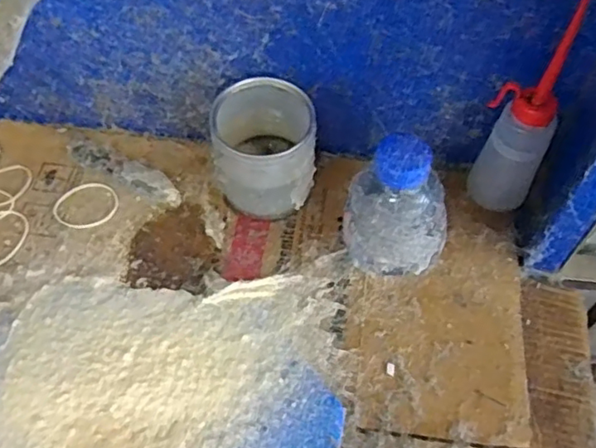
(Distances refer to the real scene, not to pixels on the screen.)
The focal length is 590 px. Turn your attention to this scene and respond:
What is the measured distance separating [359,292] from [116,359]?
190 millimetres

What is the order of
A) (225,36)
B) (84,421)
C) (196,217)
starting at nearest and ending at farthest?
1. (84,421)
2. (225,36)
3. (196,217)

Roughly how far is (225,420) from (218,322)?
0.07 metres

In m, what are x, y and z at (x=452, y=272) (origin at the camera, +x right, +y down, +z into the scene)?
(0.127, 0.040, 0.477)

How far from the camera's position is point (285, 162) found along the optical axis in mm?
452

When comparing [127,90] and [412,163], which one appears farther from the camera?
[127,90]

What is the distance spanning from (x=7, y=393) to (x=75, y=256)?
0.12m

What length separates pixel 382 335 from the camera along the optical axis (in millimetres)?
449

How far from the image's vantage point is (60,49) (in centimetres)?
48.4

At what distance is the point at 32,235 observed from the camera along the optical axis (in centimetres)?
49.8

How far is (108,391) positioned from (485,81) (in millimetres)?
367

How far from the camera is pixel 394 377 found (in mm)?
430

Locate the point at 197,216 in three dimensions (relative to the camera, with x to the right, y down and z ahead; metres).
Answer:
(-0.086, -0.006, 0.508)

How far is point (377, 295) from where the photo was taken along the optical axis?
46.8cm

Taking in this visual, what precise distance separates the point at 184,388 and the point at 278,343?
0.07 meters

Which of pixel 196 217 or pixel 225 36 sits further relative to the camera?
pixel 196 217

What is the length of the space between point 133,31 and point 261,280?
21.8 centimetres

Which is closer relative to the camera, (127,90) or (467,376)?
(467,376)

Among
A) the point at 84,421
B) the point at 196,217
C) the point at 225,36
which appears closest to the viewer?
the point at 84,421

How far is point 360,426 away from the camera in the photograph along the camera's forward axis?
0.41 metres

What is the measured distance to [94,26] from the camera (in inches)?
18.15

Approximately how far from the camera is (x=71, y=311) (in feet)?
1.50

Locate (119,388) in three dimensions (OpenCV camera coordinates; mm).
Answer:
(-125, 116, 416)
